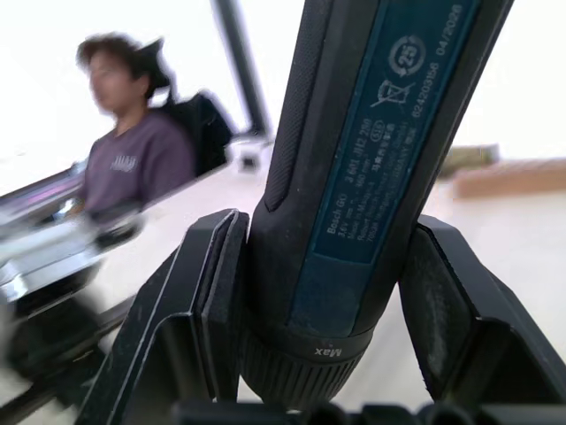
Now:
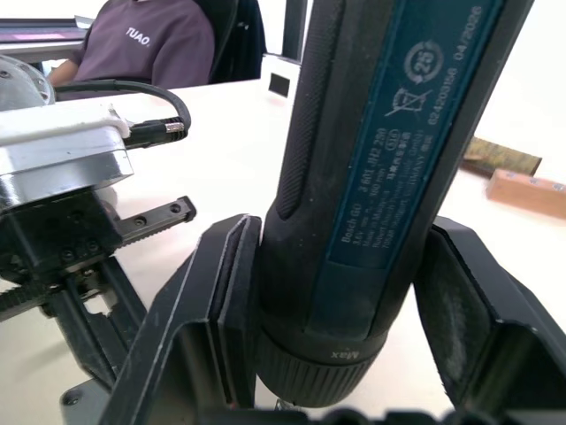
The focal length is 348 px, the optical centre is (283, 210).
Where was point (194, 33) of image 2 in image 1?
[168, 144]
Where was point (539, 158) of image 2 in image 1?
[493, 146]
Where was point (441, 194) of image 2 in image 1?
on the gripper
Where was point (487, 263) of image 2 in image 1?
on the gripper
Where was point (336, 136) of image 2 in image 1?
on the gripper
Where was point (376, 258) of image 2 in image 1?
on the gripper
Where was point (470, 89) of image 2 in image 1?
on the gripper
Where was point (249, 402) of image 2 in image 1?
on the gripper
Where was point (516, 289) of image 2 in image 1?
on the gripper
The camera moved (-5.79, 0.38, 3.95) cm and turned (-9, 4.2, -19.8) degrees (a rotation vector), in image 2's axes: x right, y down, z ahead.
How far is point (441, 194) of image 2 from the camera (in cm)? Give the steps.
In image 1: it moves with the camera, so can't triangulate
Estimated depth ≈ 6.6 cm
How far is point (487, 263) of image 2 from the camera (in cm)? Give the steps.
In image 1: it moves with the camera, so can't triangulate
Estimated depth ≈ 6.6 cm
